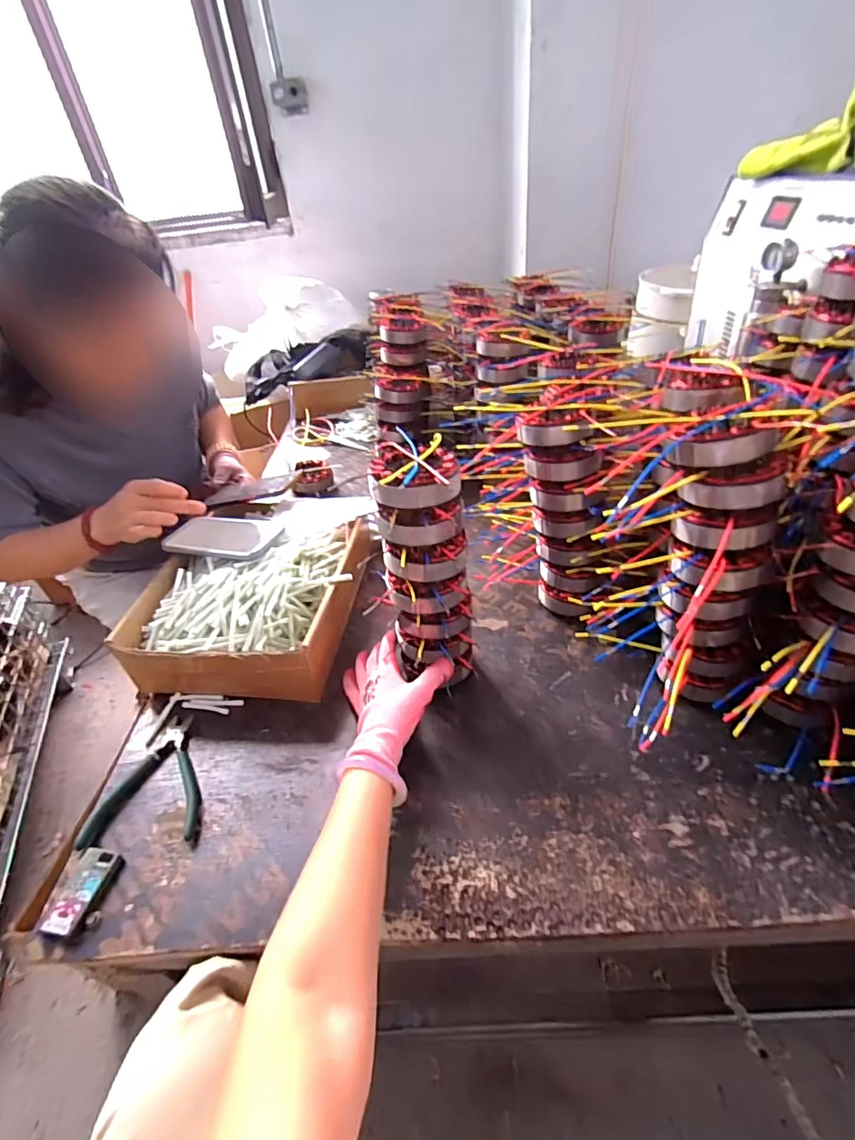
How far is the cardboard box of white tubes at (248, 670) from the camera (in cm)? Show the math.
Edges: (107, 642), (360, 589)
Real size across the view ≈ 34.5 cm
Apparent size = √((360 − 107)² + (642 − 589)²) = 258 px
Focal length ≈ 510 px
Distance from the camera = focal length × real size ÷ apparent size = 510 × 34.5 ÷ 258 = 68.2 cm
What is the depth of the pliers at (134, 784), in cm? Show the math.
Edges: (78, 834), (200, 834)
Real size across the view ≈ 12.9 cm
Apparent size = 200 − 78 = 122 px
Distance from the camera = focal length × real size ÷ apparent size = 510 × 12.9 ÷ 122 = 53.9 cm
